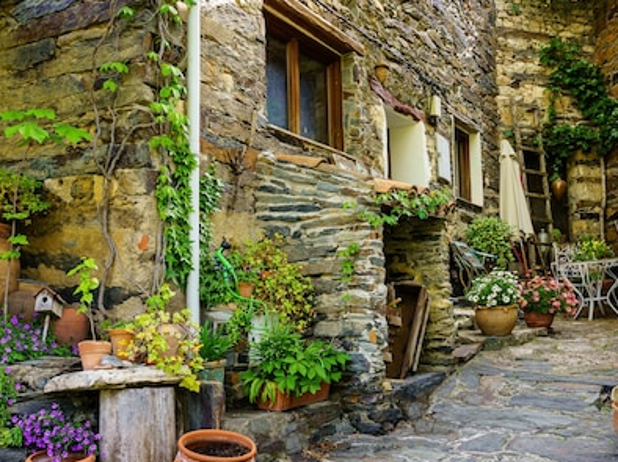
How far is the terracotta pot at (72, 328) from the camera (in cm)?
365.8
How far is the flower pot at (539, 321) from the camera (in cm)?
720.7
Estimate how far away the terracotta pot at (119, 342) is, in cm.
333.0
